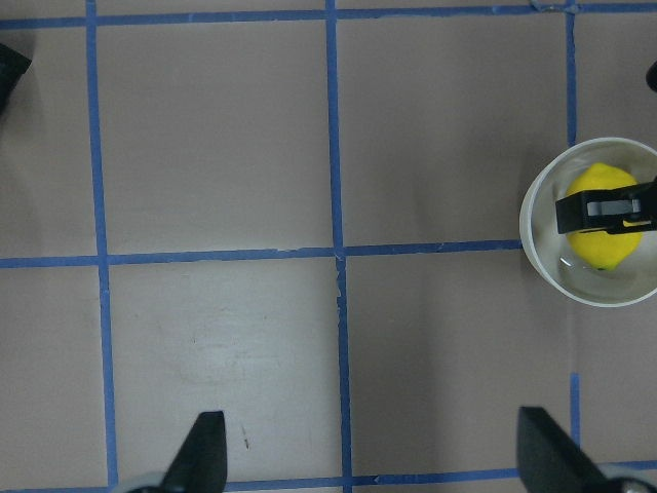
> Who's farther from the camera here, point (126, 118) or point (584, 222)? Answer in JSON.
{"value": "point (126, 118)"}
